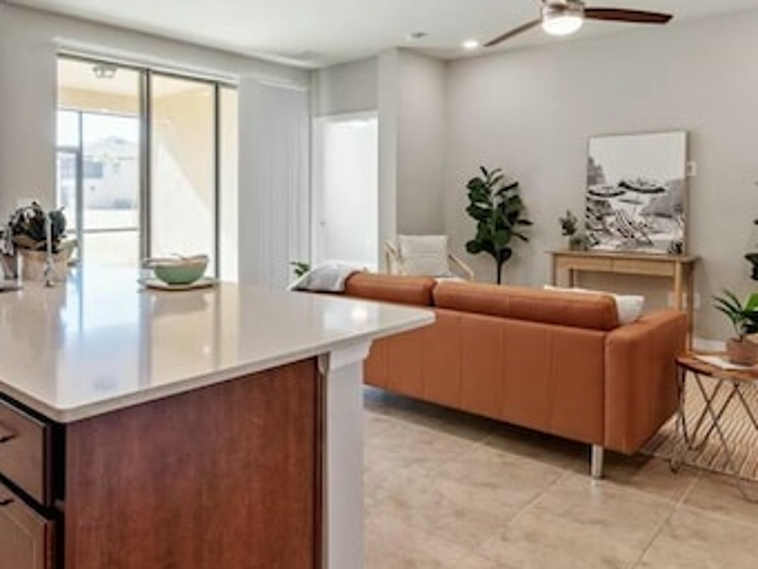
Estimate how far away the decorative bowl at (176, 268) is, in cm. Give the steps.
Edge pixels: (144, 267), (209, 264)
Actual size ≈ 23.7 cm
Size in the image = √((209 - 144)² + (267 - 264)²) = 65 px
Focal length ≈ 640 px
Distance from the camera = focal length · actual size / size in the image = 640 · 23.7 / 65 = 233.4 cm
